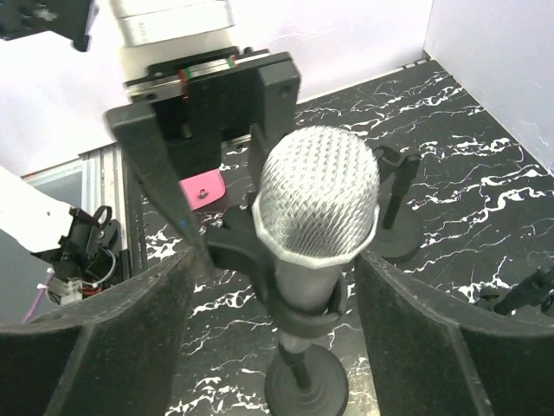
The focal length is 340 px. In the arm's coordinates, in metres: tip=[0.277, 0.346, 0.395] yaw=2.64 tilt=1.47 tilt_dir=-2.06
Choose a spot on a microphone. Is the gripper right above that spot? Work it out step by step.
Microphone: pixel (314, 208)
Going straight down, the gripper lands at: (274, 256)
Gap right in the picture ≈ 0.019 m
Gap up in the picture ≈ -0.006 m, ignoring height (the point only appears above the landing spot because of the viewpoint)
Picture right, in the arm's axes = (cos(yaw), sin(yaw)) = (cos(2.64), sin(2.64)) = (-0.877, 0.481)
Picture up, in the arm's axes = (-sin(yaw), cos(yaw)) = (-0.481, -0.877)
Move = gap right × picture right + gap up × picture up = 0.019 × (-0.877, 0.481) + (-0.006) × (-0.481, -0.877) = (-0.014, 0.014) m
Goal = tip + move = (0.277, 0.346) + (-0.014, 0.014) = (0.263, 0.360) m
Length of the move = √((-0.014)² + 0.014²) = 0.01980 m
Lined up (within 0.02 m)? 0.01980 < 0.02, so yes
